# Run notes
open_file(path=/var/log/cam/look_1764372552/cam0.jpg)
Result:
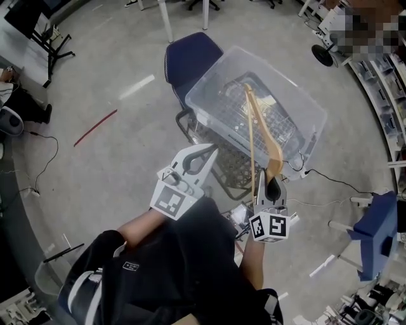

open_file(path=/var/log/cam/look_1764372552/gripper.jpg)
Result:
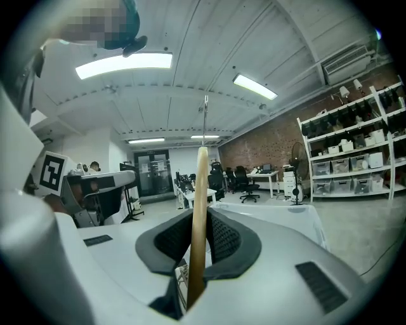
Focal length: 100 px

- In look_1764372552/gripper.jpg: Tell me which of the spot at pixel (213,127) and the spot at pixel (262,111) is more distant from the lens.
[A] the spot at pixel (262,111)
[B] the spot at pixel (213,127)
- [B]
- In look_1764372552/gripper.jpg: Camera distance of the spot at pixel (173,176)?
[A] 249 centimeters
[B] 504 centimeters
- [B]
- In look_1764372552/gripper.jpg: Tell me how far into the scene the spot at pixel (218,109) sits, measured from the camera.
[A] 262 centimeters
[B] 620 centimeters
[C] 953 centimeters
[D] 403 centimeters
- [A]
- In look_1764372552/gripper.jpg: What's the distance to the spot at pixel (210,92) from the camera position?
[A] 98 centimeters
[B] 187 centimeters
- [B]
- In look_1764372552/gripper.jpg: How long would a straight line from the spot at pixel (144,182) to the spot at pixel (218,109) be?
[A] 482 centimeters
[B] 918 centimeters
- [A]
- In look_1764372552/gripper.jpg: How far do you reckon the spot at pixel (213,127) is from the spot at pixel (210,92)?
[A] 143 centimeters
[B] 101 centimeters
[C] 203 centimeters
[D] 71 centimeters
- [C]
